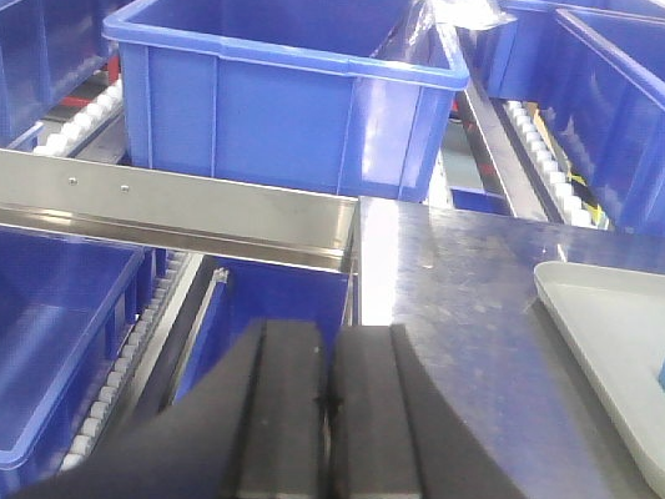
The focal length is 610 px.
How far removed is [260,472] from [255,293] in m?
1.153

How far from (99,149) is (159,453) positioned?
0.681m

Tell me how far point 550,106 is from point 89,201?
0.710 meters

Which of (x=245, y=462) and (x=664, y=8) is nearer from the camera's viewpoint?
(x=245, y=462)

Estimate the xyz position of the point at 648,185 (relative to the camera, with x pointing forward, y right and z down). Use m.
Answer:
(0.654, 0.330, -0.068)

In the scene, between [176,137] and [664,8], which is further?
[664,8]

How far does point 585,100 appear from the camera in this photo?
0.831 meters

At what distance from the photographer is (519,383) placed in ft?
1.278

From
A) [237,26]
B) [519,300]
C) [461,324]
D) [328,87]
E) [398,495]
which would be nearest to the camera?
[398,495]

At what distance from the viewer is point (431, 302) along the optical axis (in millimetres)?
460

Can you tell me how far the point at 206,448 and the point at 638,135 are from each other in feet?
2.316

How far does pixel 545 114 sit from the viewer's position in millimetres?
998

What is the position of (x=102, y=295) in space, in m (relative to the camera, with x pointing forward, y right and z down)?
(1.150, -0.430, 0.086)

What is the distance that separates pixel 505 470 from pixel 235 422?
0.280m

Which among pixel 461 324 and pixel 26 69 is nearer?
pixel 461 324

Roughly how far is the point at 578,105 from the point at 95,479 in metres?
0.899

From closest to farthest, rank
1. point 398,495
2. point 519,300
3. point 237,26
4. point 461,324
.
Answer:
1. point 398,495
2. point 461,324
3. point 519,300
4. point 237,26

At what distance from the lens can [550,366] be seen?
1.342 feet

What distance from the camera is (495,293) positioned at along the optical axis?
484 millimetres

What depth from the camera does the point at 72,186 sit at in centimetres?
65.0

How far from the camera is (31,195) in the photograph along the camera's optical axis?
65.7 cm

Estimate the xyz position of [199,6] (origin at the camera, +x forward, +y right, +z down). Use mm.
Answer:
(890, -197, -359)

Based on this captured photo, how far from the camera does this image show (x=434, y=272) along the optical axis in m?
0.505
